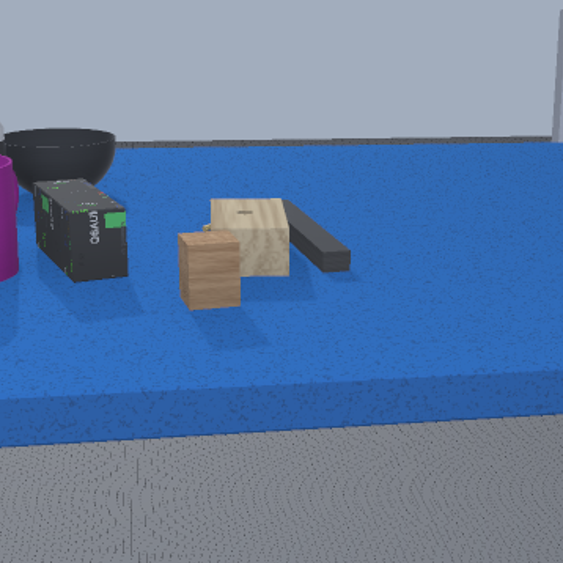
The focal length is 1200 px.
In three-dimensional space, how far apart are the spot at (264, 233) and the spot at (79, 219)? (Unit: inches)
approximately 4.9 in
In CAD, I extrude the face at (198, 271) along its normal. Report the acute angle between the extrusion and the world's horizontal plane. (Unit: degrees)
approximately 0 degrees
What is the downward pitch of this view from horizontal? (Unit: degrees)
approximately 16 degrees
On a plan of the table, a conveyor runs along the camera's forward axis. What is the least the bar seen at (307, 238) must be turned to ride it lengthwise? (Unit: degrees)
approximately 14 degrees
